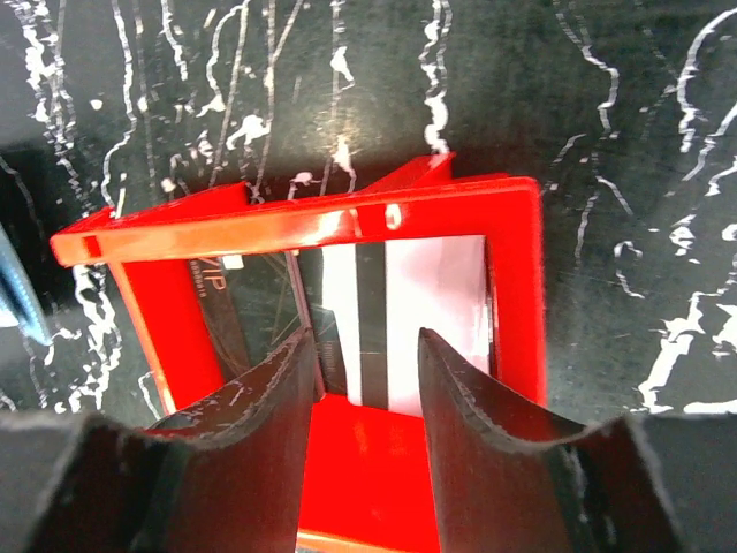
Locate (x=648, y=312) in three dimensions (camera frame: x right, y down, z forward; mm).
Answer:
(102, 12, 166)

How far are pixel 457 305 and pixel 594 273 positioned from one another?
0.171ft

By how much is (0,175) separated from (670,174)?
0.318 m

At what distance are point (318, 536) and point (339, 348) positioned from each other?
72mm

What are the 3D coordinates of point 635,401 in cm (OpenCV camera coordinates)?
(10.6, 4.9, 18.0)

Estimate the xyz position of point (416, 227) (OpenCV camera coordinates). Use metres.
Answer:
(0.010, -0.012, 0.100)

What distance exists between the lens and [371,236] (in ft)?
0.331

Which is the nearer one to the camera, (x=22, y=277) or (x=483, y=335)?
(x=483, y=335)

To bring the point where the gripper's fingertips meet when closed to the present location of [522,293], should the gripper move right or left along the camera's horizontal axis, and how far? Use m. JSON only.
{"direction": "right", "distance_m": 0.035}

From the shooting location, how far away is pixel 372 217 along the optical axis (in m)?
0.099

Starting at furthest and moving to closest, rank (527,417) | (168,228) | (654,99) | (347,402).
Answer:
1. (347,402)
2. (654,99)
3. (168,228)
4. (527,417)

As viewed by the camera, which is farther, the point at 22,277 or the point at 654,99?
the point at 22,277

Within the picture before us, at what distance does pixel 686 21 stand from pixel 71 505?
0.177 meters

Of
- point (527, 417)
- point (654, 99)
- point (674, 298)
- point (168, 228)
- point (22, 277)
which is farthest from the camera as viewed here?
point (22, 277)

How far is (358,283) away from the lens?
0.595 ft

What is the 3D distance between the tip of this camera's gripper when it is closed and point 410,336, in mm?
36

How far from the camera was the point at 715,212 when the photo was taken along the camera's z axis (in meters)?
0.147

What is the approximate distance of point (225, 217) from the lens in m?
0.114

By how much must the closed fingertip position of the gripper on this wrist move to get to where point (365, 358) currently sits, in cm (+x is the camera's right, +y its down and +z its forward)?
(-0.1, 1.4, 4.4)

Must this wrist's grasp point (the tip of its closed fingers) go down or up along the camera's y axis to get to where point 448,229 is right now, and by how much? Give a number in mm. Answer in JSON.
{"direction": "up", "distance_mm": 31}

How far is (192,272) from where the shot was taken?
211mm

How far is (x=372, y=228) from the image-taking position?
10.0cm

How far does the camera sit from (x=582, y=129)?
15.0 cm

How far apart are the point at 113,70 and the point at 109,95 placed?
1.1cm

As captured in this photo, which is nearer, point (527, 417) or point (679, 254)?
point (527, 417)

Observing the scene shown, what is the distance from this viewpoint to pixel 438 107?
16.2 centimetres
